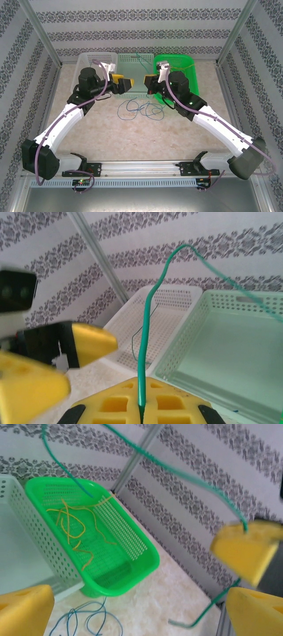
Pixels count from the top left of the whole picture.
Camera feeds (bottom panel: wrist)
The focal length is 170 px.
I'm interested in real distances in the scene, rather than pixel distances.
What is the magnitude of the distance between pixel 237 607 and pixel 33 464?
0.59 m

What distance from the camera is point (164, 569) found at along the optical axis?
0.66m

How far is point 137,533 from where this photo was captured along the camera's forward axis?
55.8 centimetres

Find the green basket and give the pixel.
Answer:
(145, 565)

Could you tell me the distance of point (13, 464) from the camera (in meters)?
0.46

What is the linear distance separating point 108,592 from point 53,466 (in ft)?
1.45

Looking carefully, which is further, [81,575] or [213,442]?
[213,442]

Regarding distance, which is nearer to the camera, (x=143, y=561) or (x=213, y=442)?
(x=143, y=561)

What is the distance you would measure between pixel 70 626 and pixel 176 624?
309 mm

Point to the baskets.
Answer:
[113,543]

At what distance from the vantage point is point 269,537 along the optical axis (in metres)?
0.13

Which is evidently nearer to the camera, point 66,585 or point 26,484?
point 66,585

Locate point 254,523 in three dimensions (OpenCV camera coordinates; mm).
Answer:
(108, -8, 161)

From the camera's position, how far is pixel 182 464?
2.326ft

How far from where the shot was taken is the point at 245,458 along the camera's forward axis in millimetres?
593

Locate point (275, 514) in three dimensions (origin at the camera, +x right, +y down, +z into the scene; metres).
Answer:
(0.466, -0.057, 0.585)

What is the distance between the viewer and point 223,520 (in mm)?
676

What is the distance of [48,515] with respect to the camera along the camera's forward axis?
388 millimetres

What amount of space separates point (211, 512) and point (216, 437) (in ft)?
0.90
